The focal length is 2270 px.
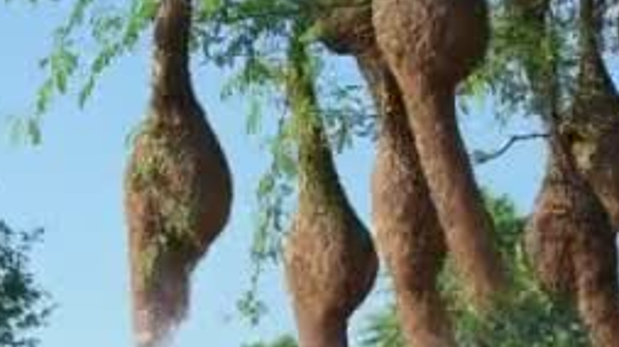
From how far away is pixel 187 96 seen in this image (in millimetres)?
5178

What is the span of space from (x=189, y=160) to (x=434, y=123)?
0.76 metres

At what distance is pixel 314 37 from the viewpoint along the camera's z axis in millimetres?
5737

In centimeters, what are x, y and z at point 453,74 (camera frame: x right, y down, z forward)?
(29, -20, 462)

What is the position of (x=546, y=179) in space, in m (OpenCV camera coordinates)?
(0.53, 0.01, 5.07)

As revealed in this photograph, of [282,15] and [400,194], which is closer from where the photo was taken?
[400,194]

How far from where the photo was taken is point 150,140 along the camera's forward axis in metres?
5.12

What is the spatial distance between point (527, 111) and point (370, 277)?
7.10 feet

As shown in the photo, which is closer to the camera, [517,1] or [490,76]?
[517,1]

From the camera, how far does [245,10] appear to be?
23.4 feet

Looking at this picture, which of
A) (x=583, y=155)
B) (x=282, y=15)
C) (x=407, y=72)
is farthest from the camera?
(x=282, y=15)

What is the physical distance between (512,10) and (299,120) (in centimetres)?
122

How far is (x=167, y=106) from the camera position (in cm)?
514

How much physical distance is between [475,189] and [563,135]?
0.91 metres

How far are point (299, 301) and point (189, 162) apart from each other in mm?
392

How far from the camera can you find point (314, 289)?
16.1ft

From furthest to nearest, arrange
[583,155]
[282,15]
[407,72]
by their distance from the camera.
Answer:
[282,15] → [583,155] → [407,72]

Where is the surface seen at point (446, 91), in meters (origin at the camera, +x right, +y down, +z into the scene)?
(0.28, -0.17, 4.60)

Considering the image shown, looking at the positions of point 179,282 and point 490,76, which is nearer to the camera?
point 179,282

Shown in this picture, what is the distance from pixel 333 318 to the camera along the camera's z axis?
16.3 ft

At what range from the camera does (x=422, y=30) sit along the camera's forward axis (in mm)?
4611

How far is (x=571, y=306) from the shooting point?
5313mm

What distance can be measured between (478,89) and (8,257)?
62.0ft
